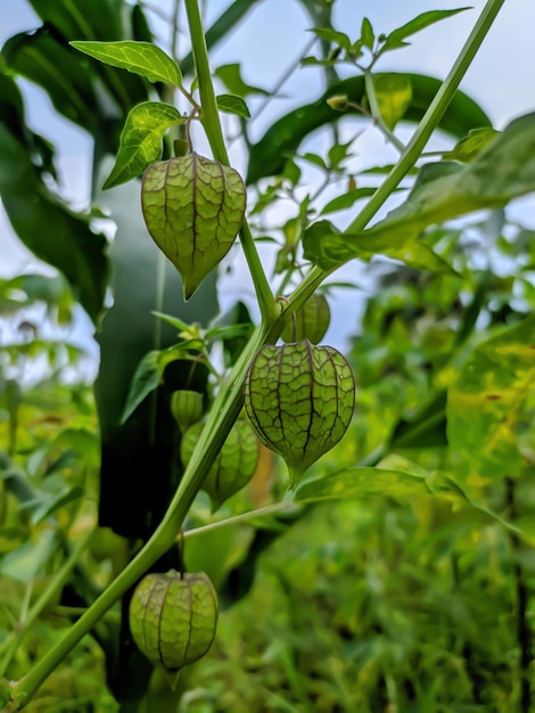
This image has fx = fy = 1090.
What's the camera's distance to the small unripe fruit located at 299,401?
approximately 10.6 inches
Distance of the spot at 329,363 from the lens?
approximately 10.8 inches
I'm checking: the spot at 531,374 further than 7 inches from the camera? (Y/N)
Y
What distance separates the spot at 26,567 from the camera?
approximately 15.6 inches
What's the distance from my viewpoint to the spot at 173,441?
approximately 15.3 inches
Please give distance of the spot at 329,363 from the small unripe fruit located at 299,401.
approximately 0.5 inches
